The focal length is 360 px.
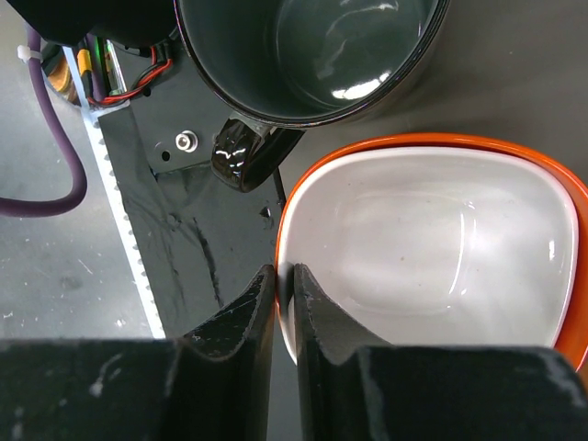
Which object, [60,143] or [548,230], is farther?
[60,143]

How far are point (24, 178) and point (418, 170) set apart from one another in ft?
0.96

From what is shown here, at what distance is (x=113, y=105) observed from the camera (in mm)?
232

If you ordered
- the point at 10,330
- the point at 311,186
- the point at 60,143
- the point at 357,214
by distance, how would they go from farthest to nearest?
the point at 10,330, the point at 60,143, the point at 357,214, the point at 311,186

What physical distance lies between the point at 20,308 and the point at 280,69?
30.1 centimetres

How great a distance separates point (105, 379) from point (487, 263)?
149 millimetres

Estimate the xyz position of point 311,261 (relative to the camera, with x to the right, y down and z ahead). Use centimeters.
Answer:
(0.7, 1.6, 14.9)

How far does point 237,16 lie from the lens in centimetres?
15.2

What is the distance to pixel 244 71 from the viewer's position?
14.9 centimetres

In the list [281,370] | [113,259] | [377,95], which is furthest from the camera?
[113,259]

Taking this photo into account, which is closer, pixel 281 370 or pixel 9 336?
pixel 281 370

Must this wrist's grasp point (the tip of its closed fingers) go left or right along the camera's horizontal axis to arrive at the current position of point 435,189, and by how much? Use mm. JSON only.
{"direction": "right", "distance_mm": 61}

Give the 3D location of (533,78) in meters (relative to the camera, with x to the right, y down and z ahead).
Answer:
(0.112, -0.068, 0.166)

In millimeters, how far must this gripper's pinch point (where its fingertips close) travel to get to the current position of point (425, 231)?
63

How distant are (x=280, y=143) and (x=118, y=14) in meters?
0.10

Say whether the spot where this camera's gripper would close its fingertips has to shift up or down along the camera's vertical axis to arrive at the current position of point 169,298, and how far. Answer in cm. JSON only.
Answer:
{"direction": "down", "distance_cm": 3.3}

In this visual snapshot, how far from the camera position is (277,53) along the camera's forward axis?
0.626 ft

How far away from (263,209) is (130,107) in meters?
0.11

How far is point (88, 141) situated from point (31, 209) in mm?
124

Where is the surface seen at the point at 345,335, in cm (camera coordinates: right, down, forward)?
(1.1, 2.5, 7.9)

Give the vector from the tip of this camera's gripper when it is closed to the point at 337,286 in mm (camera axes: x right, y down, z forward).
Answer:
(23, 7, 10)

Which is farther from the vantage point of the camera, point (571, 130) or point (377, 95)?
point (571, 130)

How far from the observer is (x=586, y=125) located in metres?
0.16

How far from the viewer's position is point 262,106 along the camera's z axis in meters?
0.13

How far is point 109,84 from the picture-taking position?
0.771 ft

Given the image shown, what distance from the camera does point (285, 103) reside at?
15.5 centimetres

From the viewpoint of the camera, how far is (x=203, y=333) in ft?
0.26
